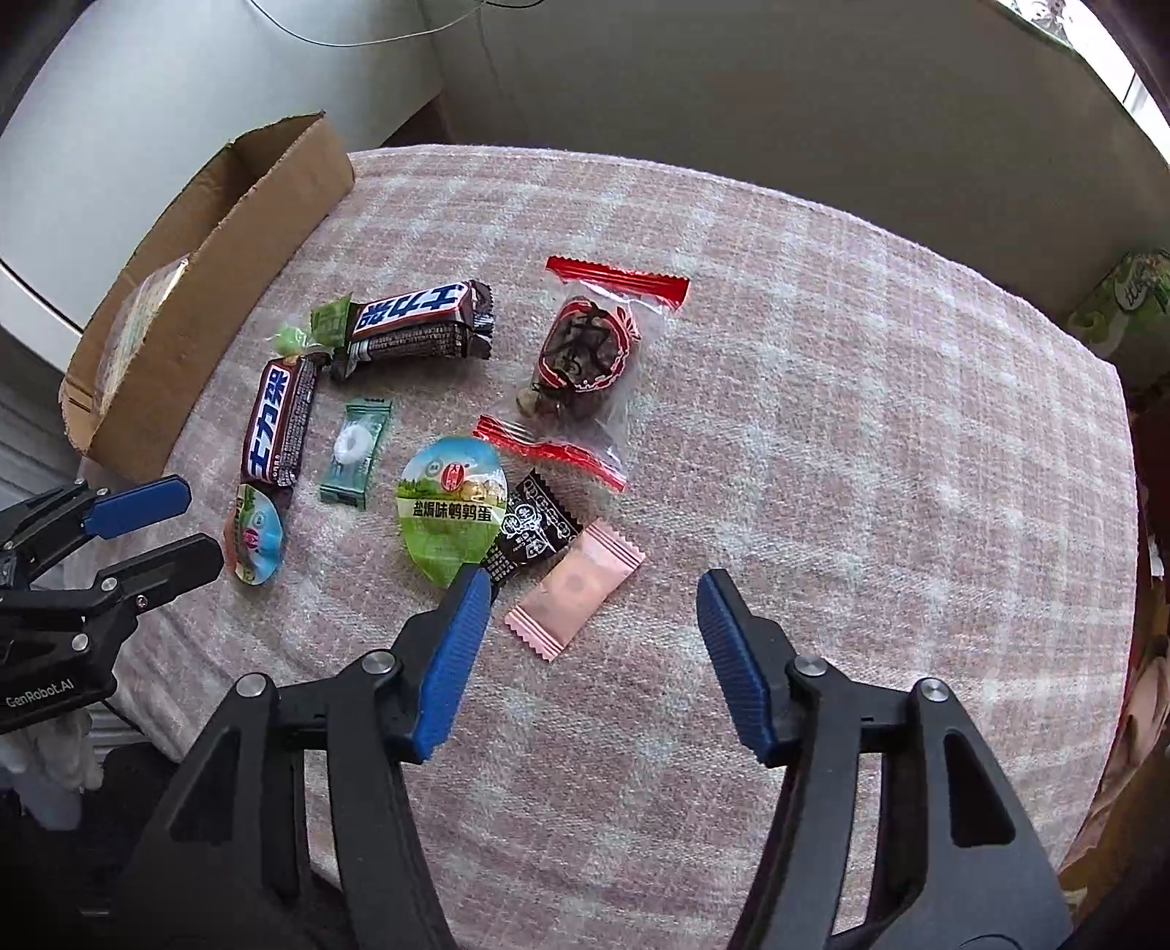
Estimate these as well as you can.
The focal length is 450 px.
The red-sealed bag at column 585, row 357 is at a depth of 147 millimetres.
Comparing how far the mint at column 357, row 451 and the green quail-egg pack at column 450, row 517 are from the camera, the farther is the mint.
The distance separating the red-sealed bag at column 585, row 357 and the black sachet at column 534, row 531 is roughly 61 millimetres.
From the viewpoint of this photo, the pink candy at column 574, row 589 is 148 millimetres away.
A grasp on the pink candy at column 574, row 589 requires a jaw opening of about 21 millimetres.
